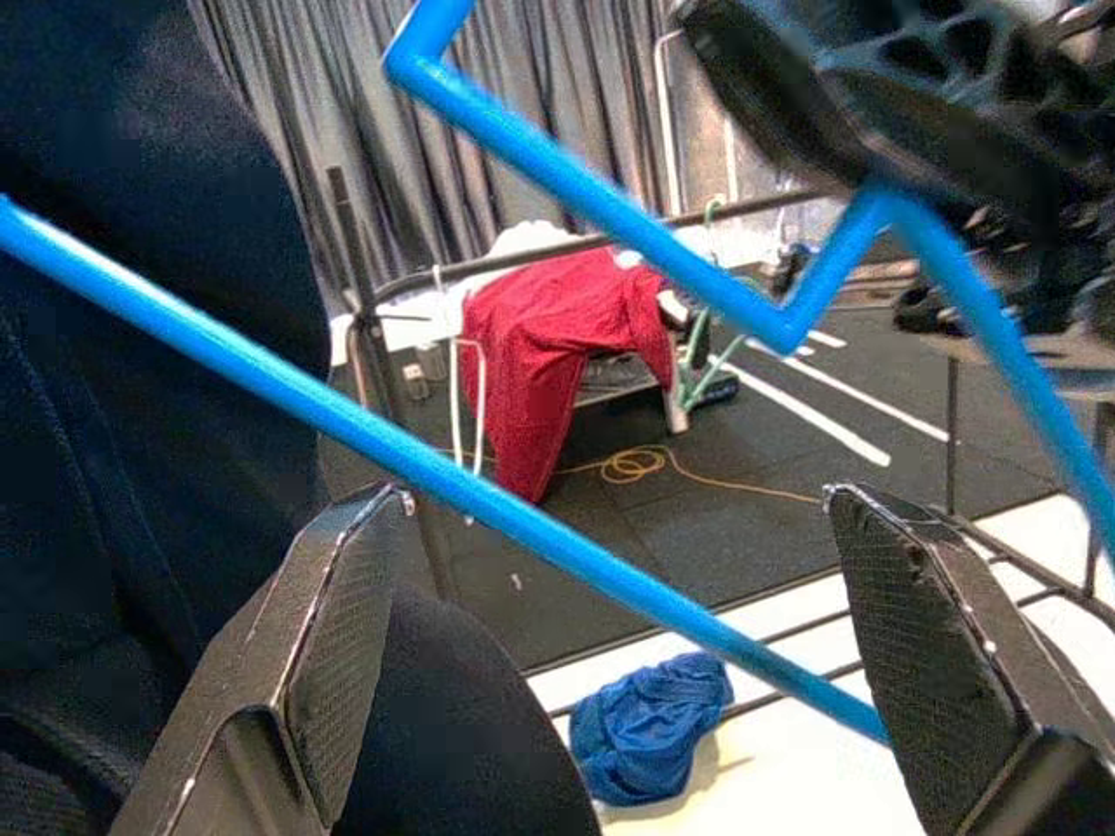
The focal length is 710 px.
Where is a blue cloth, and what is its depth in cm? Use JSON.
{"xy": [636, 732], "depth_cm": 95.7}
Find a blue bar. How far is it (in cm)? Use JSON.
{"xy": [176, 317], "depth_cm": 9.2}
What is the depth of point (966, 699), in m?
0.071
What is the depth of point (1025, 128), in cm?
10.0
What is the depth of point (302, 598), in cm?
7.6
